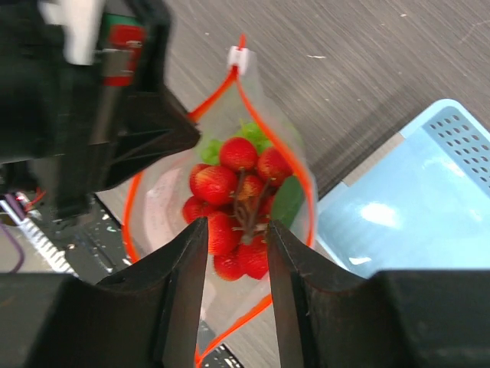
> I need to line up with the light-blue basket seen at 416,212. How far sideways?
Probably 23.5cm right.
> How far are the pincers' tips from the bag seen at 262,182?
About 13.1cm straight-line.
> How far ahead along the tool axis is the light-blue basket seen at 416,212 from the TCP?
14.7cm more.
